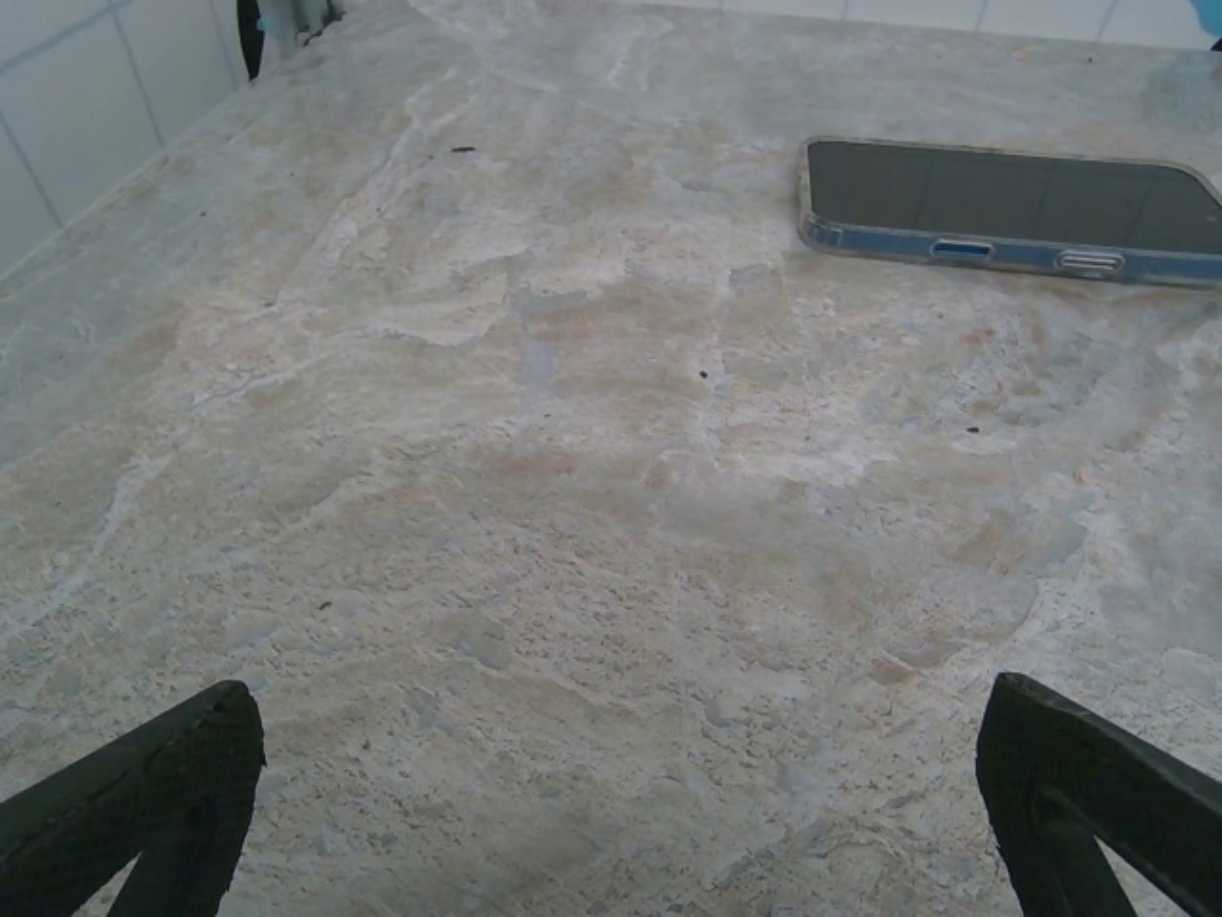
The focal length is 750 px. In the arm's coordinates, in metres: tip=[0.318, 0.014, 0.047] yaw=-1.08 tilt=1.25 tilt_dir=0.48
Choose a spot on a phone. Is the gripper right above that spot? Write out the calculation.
Phone: at (1131, 220)
Spot straight below the gripper: (607, 837)
Error right in the image ≈ 0.180 m
Error up in the image ≈ 0.196 m
Image right, in the arm's axes = (cos(yaw), sin(yaw)) = (cos(-1.08), sin(-1.08)) = (0.471, -0.882)
Image up, in the arm's axes = (-sin(yaw), cos(yaw)) = (0.882, 0.471)
Move = error right × image right + error up × image up = 0.180 × (0.471, -0.882) + 0.196 × (0.882, 0.471) = (0.258, -0.066) m
Target = tip + move = (0.318, 0.014) + (0.258, -0.066) = (0.576, -0.052) m
Length of the move = √(0.258² + (-0.066)²) = 0.266 m
Lined up (within 0.02 m)? 0.266 ≥ 0.02, so no
